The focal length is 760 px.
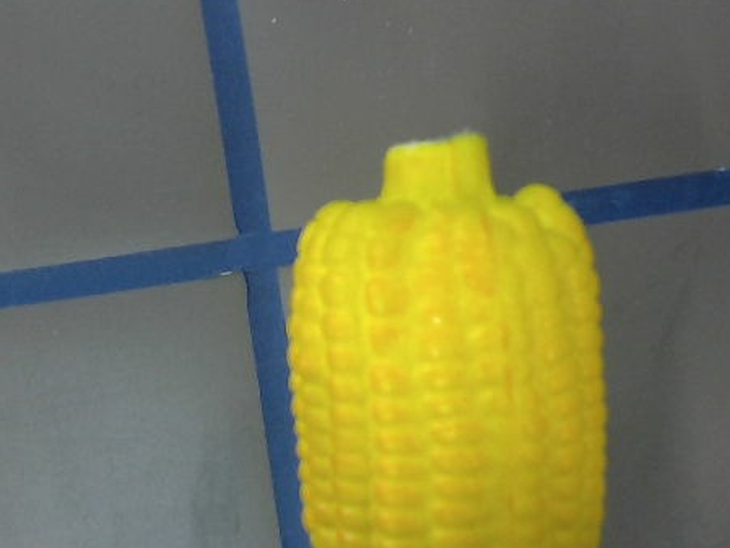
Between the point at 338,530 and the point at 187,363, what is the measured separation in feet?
0.349

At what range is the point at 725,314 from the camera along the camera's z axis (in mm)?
202

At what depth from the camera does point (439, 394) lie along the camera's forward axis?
0.109 meters

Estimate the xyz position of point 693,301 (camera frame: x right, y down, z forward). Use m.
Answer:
(0.089, 0.007, 0.202)

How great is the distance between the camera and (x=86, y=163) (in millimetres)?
211

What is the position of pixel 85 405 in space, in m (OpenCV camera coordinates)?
(-0.079, 0.037, 0.215)

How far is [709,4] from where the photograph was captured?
198mm

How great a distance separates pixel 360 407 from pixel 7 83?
155 millimetres

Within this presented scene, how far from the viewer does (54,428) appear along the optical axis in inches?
8.49

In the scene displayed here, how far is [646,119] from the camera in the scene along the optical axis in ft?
0.657

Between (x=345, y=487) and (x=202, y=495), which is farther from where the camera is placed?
(x=202, y=495)

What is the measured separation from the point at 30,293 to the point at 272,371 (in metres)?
0.071

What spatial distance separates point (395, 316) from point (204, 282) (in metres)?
0.111

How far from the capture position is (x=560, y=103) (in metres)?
0.202

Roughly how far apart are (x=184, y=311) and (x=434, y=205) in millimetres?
112

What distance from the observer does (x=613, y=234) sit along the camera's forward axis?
0.665ft

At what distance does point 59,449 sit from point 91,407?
1.6 cm

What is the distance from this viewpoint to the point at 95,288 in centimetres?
21.2

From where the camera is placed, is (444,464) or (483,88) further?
(483,88)

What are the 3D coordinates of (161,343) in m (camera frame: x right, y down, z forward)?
(-0.057, 0.020, 0.212)

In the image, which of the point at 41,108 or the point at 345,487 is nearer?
the point at 345,487
